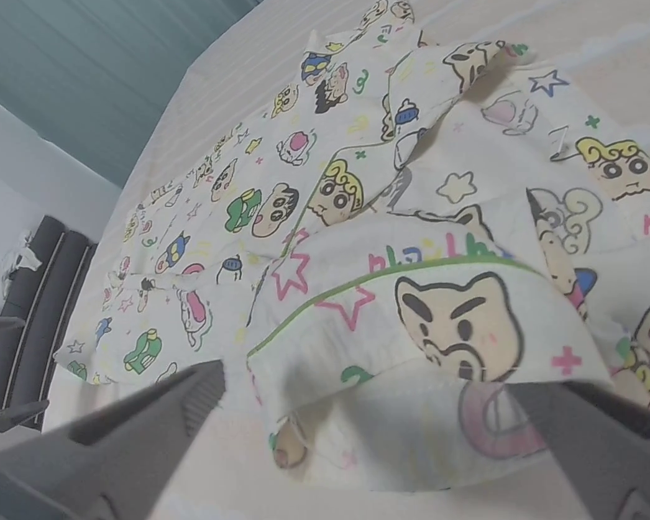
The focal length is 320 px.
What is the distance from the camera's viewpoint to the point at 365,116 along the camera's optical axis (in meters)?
0.238

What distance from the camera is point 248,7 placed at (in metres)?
1.206

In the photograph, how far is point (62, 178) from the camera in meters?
1.767

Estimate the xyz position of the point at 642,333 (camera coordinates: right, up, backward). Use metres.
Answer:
(0.104, -0.030, -0.078)

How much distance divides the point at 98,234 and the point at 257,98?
2068 mm

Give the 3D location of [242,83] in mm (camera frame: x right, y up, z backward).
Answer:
(-158, 317, -528)

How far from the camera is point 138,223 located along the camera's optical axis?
0.497m

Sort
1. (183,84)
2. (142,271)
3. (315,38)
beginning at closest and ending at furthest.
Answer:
(315,38) < (142,271) < (183,84)

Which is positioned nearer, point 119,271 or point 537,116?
point 537,116

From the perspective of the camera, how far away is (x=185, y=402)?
0.081m

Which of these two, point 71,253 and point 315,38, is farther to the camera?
point 71,253

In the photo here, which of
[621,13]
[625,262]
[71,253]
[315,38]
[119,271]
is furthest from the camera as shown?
[71,253]

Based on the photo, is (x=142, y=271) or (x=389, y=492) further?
(x=142, y=271)

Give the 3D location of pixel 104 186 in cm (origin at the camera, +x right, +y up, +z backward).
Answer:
(-157.7, 45.9, -202.0)

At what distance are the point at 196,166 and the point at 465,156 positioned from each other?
0.384 m

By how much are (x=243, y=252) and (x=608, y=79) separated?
0.277m

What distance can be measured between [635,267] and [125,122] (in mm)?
2361

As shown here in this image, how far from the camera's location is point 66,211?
177.8cm

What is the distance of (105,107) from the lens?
1.664 m

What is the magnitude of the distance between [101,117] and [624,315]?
2.428 m

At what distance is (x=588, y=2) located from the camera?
0.468 feet

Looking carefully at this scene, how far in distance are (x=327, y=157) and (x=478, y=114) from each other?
0.119 m

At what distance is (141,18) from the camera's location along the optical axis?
1220 mm
